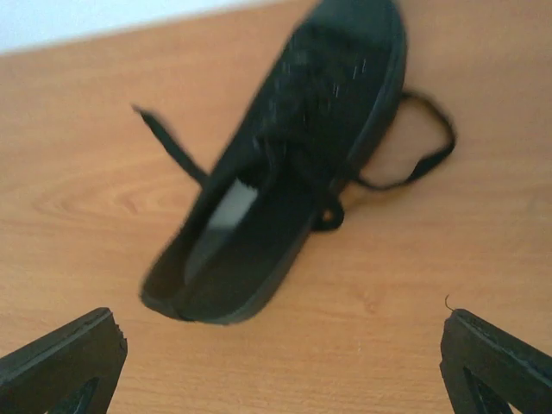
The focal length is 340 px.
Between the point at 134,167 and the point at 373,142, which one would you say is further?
the point at 134,167

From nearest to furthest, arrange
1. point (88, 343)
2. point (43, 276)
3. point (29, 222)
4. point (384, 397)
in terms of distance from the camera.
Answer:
point (88, 343) → point (384, 397) → point (43, 276) → point (29, 222)

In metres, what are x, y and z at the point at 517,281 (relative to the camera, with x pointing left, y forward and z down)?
(-0.133, 0.184, 0.041)

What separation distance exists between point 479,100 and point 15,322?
1.269 ft

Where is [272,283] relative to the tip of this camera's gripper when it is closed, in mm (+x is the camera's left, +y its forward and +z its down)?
(3, 108, 12)

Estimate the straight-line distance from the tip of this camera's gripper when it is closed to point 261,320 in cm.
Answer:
12.7

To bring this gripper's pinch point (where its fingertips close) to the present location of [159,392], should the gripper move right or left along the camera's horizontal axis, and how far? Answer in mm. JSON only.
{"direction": "left", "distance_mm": 77}

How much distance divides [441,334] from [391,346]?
0.028 meters

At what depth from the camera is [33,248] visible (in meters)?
0.291

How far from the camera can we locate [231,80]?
0.294 meters

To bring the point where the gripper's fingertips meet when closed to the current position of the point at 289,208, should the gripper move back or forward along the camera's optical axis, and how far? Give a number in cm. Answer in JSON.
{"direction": "forward", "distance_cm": 9.5}

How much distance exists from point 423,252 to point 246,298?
109 millimetres

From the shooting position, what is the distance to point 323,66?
209mm

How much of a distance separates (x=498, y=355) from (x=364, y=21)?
0.690 feet

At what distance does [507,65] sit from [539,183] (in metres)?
0.088

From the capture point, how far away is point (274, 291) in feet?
0.701

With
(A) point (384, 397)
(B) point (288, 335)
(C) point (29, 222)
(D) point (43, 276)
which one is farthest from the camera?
(C) point (29, 222)

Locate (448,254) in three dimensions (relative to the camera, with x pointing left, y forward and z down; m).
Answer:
(-0.102, 0.199, 0.029)

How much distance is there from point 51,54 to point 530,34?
1.528 feet

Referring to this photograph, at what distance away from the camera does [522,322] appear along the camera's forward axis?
0.177 metres

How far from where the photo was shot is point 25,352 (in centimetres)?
6.6

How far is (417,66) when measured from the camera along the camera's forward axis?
0.811ft

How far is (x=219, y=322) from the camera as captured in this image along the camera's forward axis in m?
0.195

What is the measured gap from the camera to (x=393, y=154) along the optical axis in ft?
0.752

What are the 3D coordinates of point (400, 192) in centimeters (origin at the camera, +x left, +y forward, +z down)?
(-8.1, 21.9, -0.9)

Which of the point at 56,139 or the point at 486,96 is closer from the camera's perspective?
the point at 486,96
